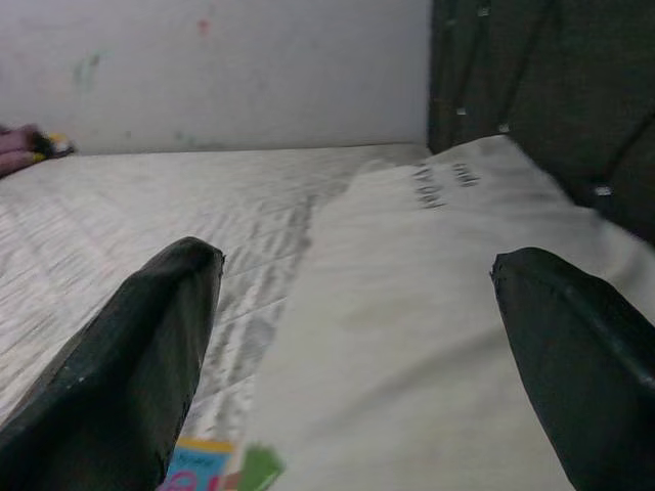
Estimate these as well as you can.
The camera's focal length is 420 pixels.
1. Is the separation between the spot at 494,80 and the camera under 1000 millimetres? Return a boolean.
true
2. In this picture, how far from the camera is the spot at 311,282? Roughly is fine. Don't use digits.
three hundred fifty-seven millimetres
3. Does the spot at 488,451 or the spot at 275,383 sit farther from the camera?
the spot at 275,383
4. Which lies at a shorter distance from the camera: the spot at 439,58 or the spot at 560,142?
the spot at 560,142
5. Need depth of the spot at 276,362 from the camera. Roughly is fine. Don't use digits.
two hundred ninety-six millimetres
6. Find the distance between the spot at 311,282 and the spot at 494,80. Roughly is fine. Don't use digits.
five hundred eight millimetres
